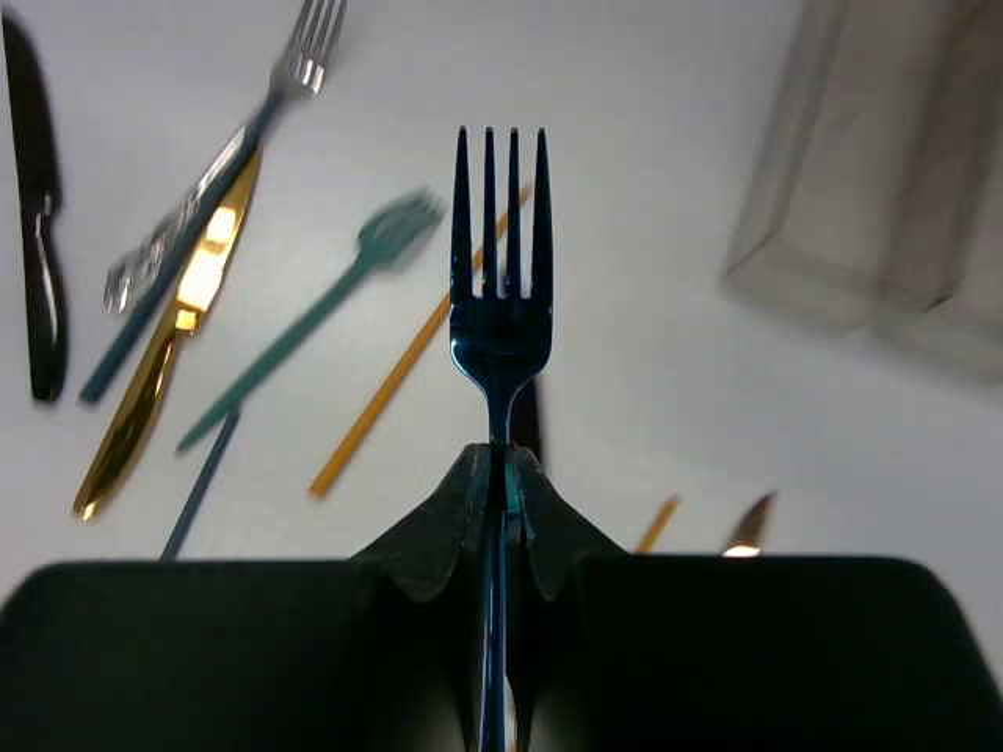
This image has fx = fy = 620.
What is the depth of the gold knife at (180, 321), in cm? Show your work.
True size ≈ 19.6 cm
Opposite edges: (85, 521), (259, 157)
Size in pixels = √((259 − 85)² + (521 − 157)²) = 403 px
Distance from the camera = focal length × true size ÷ size in pixels = 620 × 19.6 ÷ 403 = 30.2 cm
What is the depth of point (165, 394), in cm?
29.8
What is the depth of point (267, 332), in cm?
30.3
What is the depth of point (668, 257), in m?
0.31
